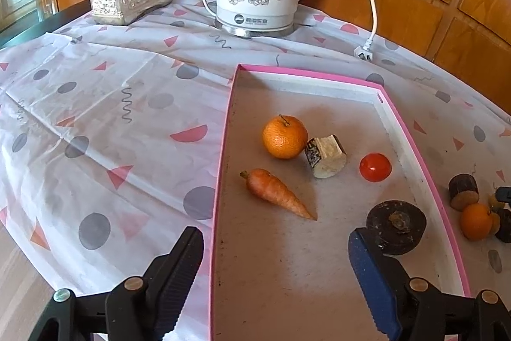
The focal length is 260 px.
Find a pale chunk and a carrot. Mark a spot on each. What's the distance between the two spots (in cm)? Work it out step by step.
Pale chunk: pixel (325, 155), depth ≈ 21.3 cm
Carrot: pixel (277, 193), depth ≈ 19.9 cm
Difference in the image plane ≈ 4.9 cm
Depth difference = 21.3 − 19.9 = 1.4 cm
Straight-line distance = √(difference in the image plane² + depth difference²) = √(4.9² + 1.4²) = 5.1 cm
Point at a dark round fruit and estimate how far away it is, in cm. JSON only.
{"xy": [397, 226], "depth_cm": 18.2}
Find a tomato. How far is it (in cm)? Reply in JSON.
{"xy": [375, 166], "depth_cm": 22.6}
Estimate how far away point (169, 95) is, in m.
0.287
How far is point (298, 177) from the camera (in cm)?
23.1
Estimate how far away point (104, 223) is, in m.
0.172
